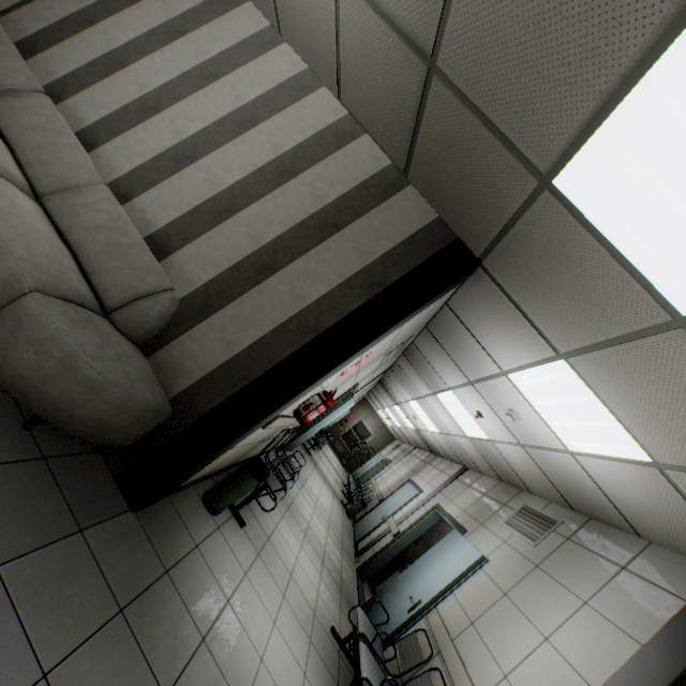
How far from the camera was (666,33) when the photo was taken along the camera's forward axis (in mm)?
1195

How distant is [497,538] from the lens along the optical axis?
4883 mm

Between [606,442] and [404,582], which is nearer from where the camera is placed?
[606,442]

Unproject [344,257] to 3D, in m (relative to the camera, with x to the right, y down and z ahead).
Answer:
(0.01, -0.72, 2.91)

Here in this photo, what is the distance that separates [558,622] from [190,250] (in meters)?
4.70

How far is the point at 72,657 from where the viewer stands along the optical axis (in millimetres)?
1559

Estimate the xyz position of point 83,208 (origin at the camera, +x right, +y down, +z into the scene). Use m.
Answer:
(-2.14, -1.11, 2.82)

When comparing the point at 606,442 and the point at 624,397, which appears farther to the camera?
the point at 606,442

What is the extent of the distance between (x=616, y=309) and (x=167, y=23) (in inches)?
189

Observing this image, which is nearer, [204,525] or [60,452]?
[60,452]

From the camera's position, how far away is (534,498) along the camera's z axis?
5.16 m

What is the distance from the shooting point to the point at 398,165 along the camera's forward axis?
3035 mm

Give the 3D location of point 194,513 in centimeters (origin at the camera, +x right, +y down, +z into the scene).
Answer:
(-137, 157, 316)

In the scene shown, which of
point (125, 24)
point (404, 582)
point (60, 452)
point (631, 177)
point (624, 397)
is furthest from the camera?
point (404, 582)

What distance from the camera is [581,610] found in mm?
3098

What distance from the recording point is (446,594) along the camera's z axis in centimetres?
424

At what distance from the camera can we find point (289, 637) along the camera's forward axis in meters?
3.28

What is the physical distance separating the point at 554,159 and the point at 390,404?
37.7 ft

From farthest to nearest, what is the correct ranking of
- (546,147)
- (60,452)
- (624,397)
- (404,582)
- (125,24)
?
(404,582), (125,24), (624,397), (60,452), (546,147)

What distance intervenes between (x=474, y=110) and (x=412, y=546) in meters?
8.30

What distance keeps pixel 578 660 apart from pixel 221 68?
20.0 ft

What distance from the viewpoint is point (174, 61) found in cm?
338

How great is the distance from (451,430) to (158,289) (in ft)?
20.5
